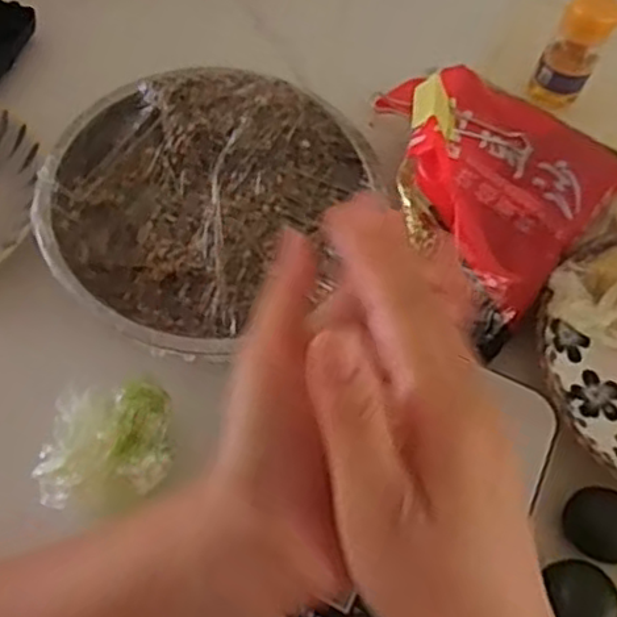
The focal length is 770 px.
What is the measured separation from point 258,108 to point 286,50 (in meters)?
0.18

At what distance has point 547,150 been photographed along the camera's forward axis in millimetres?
525

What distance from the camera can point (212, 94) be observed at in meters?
0.49

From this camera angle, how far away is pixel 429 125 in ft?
1.60

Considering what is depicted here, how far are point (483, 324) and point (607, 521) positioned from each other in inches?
4.66

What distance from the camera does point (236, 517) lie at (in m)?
0.28

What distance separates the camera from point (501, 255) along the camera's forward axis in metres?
0.49

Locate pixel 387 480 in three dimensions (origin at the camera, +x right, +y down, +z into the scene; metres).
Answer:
(0.021, 0.051, 0.248)

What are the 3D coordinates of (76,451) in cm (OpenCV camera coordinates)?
(-12.6, 7.8, 41.2)

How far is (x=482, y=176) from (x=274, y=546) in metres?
0.30

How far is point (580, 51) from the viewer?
591 millimetres

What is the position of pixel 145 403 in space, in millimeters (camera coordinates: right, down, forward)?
(-91, 52, 424)

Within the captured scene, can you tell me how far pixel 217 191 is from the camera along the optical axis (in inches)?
18.72

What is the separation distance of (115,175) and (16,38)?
0.19 meters

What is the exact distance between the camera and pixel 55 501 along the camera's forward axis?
1.383 feet

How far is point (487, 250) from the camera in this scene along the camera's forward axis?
0.49 m
